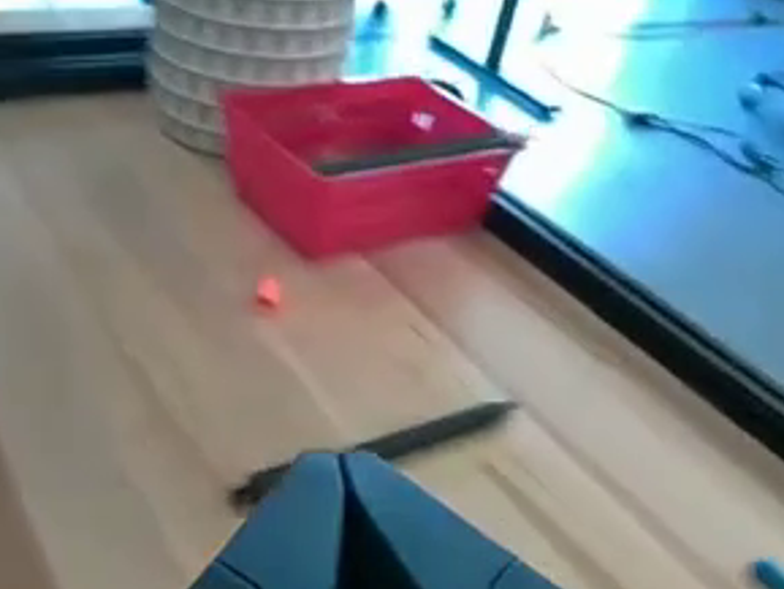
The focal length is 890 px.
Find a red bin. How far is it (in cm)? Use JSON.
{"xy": [305, 128], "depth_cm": 54.6}
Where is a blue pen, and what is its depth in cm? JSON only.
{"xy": [774, 579], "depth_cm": 33.5}
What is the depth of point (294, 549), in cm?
7.7
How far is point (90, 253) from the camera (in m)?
0.46
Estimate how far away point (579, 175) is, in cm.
271.3
